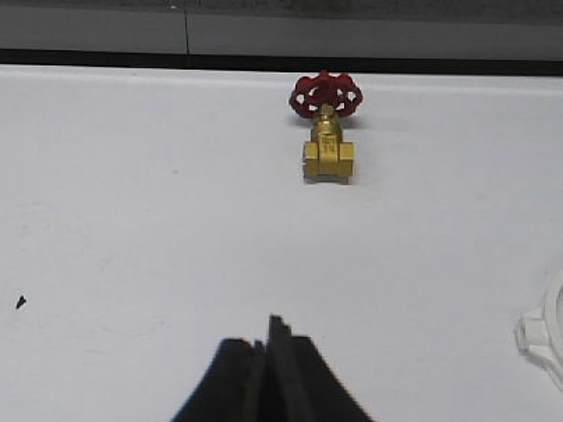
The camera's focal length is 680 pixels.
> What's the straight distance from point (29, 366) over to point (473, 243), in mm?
That's roughly 280 mm.
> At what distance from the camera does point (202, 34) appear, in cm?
Approximately 54.0 cm.
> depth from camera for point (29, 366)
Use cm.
Around 37.3 cm.
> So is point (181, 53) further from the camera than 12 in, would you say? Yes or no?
Yes.
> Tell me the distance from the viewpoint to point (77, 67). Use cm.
Somewhere near 54.9 cm.
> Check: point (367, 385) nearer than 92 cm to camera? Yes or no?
Yes.
